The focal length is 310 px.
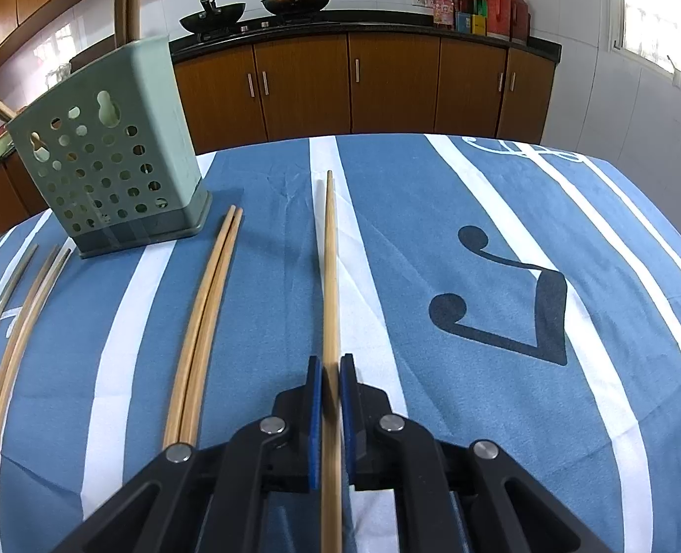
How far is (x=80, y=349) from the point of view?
0.132 m

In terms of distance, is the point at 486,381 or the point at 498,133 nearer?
the point at 486,381

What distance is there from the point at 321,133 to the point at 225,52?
561mm

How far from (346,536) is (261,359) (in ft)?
0.280

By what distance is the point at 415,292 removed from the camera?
0.156m

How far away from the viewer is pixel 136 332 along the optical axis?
0.464 feet

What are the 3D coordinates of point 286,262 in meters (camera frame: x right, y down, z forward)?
(-0.031, -0.008, 0.174)

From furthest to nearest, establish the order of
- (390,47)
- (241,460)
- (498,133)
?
(498,133), (390,47), (241,460)

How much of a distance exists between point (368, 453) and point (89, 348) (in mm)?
171

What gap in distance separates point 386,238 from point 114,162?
0.183m

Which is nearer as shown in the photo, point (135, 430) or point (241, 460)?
point (241, 460)

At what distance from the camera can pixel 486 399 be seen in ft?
0.374

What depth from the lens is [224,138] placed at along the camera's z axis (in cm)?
115.3

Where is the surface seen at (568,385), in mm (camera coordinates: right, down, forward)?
(115, 52, 113)

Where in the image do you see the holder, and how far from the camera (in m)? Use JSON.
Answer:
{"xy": [110, 163], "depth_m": 0.143}

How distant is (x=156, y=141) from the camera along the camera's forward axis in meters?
0.142

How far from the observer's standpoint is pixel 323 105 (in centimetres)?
114.4

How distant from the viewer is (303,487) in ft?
0.201
